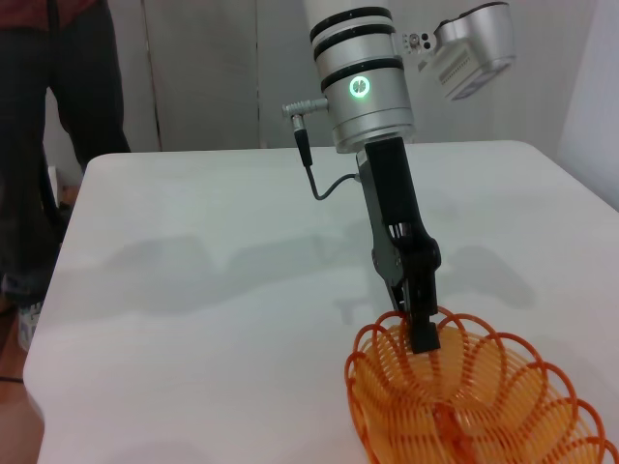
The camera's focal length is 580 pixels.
Depth of the surface at [523, 362] from the viewer (mm)?
It's 377 mm away.
Give the depth of the surface at [396, 104] relative to the camera. Measure in mm.
Its depth is about 347 mm.
what is distance between the surface at [440, 115] and the surface at [284, 391]
Measure in mm.
1025 mm or so.
distance from camera to the surface at [383, 375] (mm)?
Looks like 380 mm.
Q: distance between the surface at [383, 375] and the surface at [546, 413] (mm)?
Estimated: 99 mm.
Between the surface at [551, 59] and the surface at [396, 104], how far is it (mm)?
Somewhere around 622 mm.
